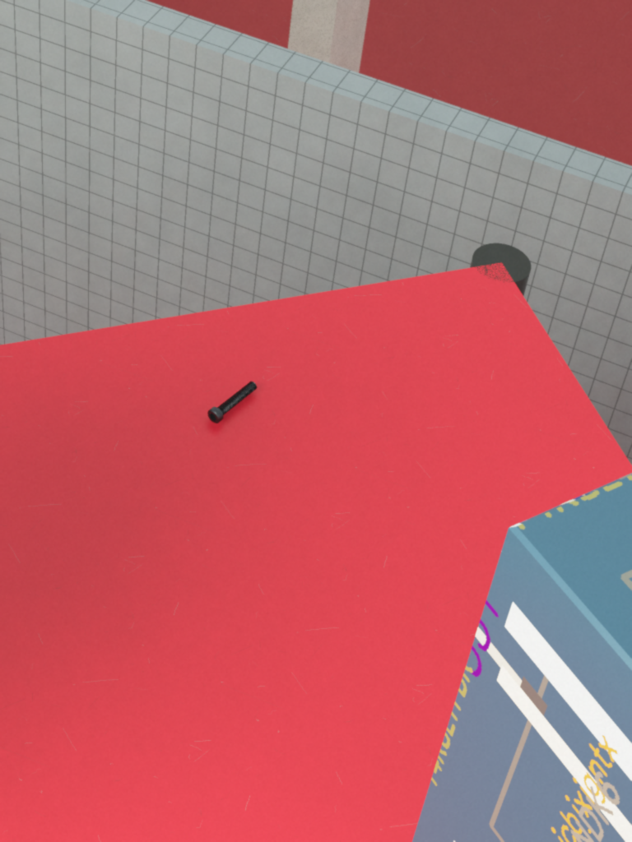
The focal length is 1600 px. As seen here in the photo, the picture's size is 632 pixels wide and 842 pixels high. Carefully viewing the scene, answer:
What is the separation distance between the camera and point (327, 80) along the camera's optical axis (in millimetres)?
722

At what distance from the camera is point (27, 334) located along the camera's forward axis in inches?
35.96

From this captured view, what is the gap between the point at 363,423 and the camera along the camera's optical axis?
0.469m

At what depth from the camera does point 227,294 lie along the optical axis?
0.827 m

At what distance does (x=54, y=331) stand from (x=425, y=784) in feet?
1.839

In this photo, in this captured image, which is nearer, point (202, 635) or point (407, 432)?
point (202, 635)

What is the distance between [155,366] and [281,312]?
4.7cm

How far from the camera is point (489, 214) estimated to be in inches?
28.58

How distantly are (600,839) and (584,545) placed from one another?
5.0cm

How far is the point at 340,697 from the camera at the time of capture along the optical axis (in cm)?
40.2

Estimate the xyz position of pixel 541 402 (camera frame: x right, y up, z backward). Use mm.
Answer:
(68, 6, -483)

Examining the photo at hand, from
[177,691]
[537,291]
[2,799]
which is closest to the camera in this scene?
[2,799]

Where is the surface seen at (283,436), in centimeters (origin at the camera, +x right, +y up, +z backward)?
(-0.9, -0.4, -46.2)

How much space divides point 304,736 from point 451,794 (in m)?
0.093

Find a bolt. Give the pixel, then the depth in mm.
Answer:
[230,403], 464 mm

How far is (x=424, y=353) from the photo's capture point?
493 mm

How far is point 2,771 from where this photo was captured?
0.378m

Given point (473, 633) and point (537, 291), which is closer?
point (473, 633)
